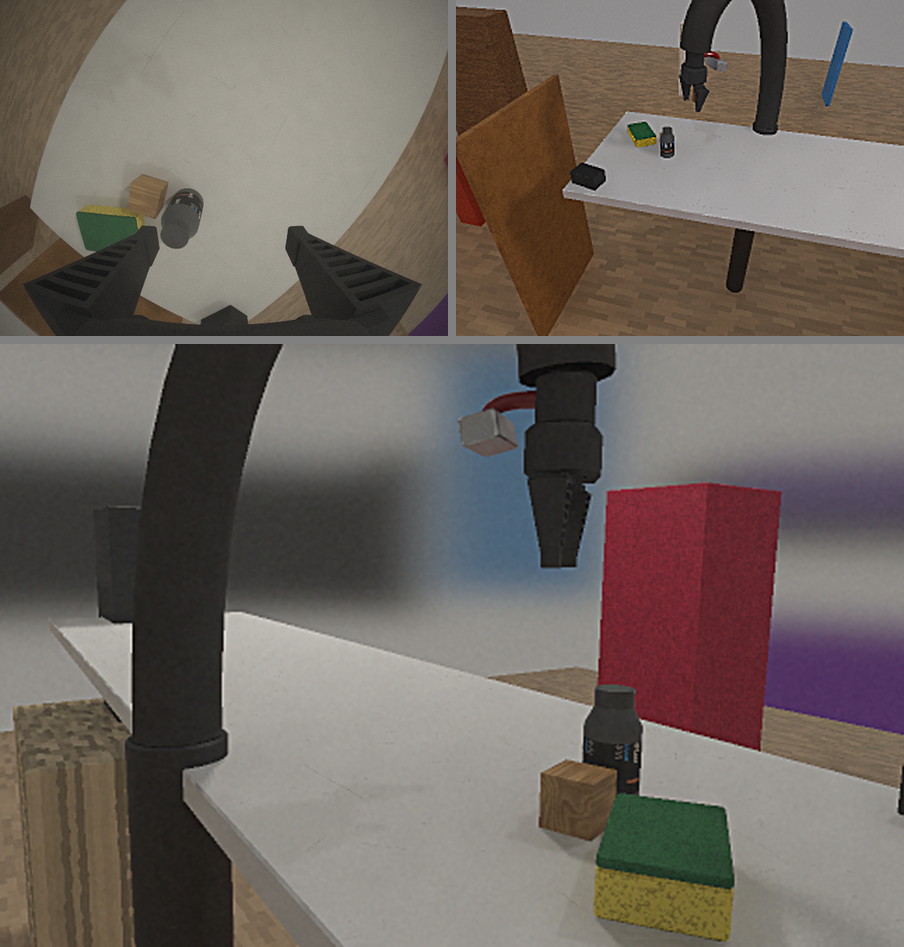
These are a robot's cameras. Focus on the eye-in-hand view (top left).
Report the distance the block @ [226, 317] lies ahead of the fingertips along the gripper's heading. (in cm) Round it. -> 16 centimetres more.
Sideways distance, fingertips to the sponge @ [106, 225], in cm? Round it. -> Should be 17 centimetres left.
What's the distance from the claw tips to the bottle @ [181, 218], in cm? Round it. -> About 12 centimetres.
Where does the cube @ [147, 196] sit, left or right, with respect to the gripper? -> Left!
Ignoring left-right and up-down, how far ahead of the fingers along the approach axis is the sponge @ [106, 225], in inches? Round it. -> 6 inches ahead.
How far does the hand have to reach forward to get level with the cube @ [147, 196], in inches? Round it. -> 6 inches along the approach axis.
